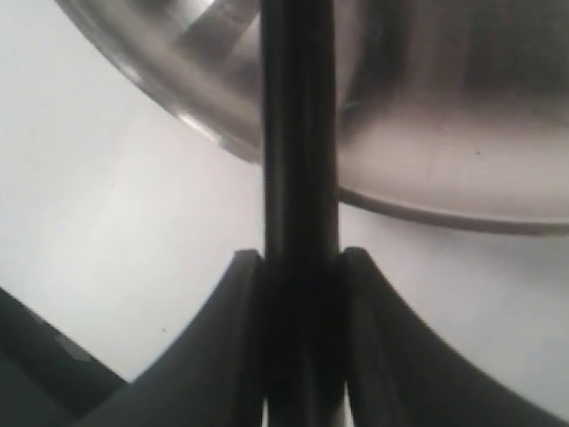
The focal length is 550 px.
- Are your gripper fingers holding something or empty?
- They appear to be holding a long, dark object.
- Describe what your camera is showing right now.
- A long black object runs down the middle of the view, between the dark fingers of my gripper. Behind it, a shiny silver item with a curved rim, like a bowl or plate, rests on a pale surface. A dark area fills the bottom left corner, and the picture is somewhat blurry.
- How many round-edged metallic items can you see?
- I can see one round-edged metallic item.
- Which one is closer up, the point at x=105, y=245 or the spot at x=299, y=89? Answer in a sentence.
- In the comparison between the point at x=105, y=245 and the spot at x=299, y=89, the closer to the camera is the spot at x=299, y=89.
